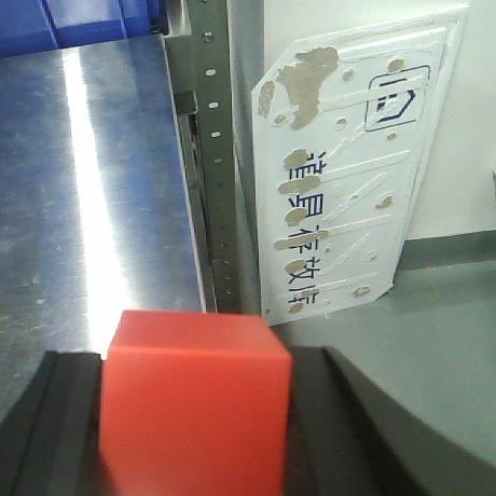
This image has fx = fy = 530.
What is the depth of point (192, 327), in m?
0.105
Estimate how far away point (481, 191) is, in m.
1.037
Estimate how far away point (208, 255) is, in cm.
98.2
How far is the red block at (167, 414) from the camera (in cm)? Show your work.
True span ≈ 3.1 cm
Opposite edges: (102, 412), (286, 420)
Span in the image = √((286 − 102)² + (420 − 412)²) = 184 px
Depth = focal length × true span ÷ span in the image = 530 × 3.1 ÷ 184 = 8.9 cm
